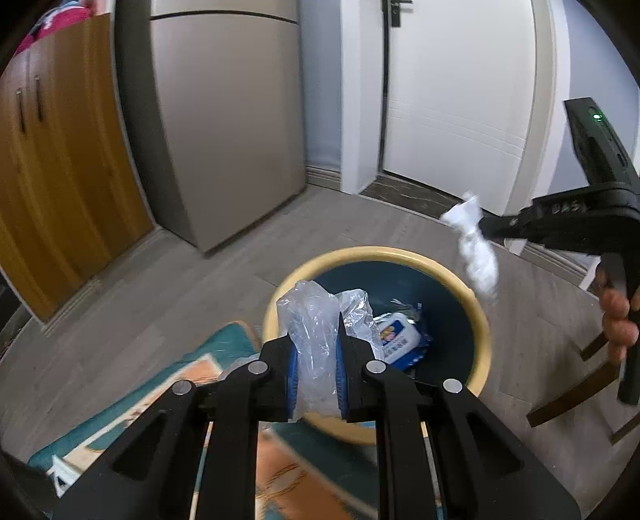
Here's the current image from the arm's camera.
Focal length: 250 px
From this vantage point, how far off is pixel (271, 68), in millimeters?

612

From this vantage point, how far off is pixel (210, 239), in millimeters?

717

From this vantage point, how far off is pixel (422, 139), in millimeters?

1000

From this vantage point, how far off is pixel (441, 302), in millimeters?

306

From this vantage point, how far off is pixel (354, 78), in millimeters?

715

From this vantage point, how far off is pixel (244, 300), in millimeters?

617

